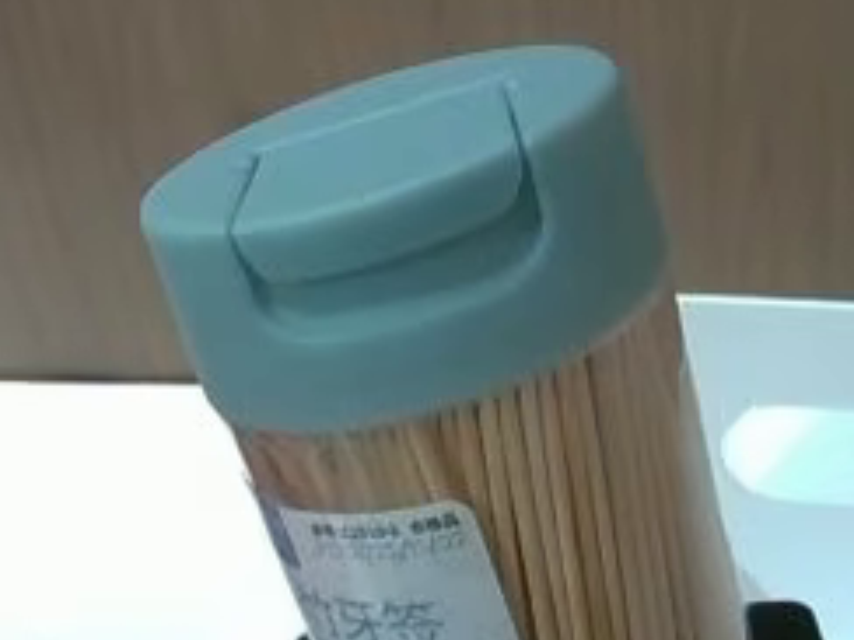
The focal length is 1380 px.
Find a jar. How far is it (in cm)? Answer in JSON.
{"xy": [411, 267], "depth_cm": 10.8}
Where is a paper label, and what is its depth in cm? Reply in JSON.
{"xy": [397, 585], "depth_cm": 11.8}
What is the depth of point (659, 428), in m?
0.12
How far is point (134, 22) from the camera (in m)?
0.43
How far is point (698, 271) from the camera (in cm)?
45.3
